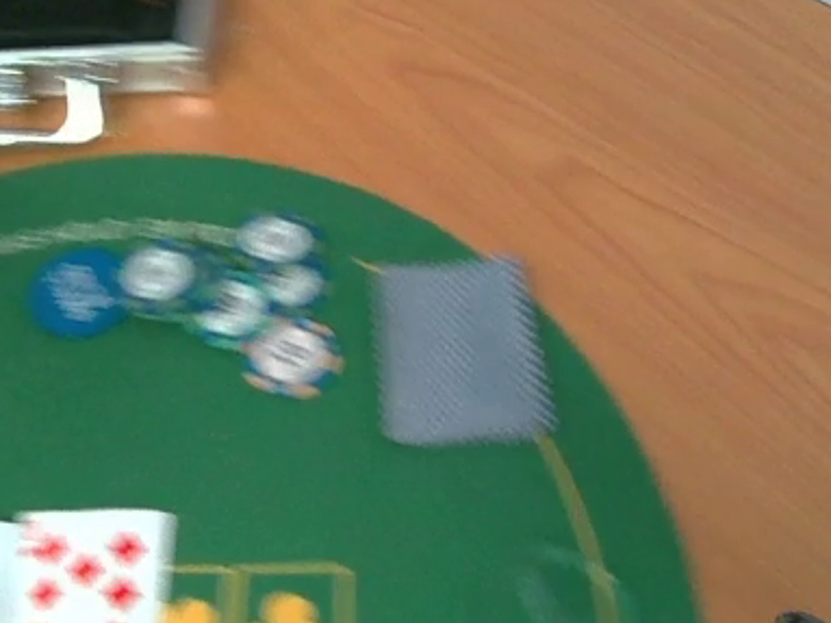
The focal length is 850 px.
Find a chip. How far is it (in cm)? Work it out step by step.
Position in the image: (293, 359)
Opposite edges: (248, 359), (341, 359)
Span in pixels = 341 - 248 = 93 px
Real span: about 4.2 cm
Depth = focal length * real span / span in pixels = 850 * 4.2 / 93 = 38.4 cm
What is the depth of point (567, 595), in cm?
32.3
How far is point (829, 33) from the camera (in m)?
0.467
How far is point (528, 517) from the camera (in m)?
0.342
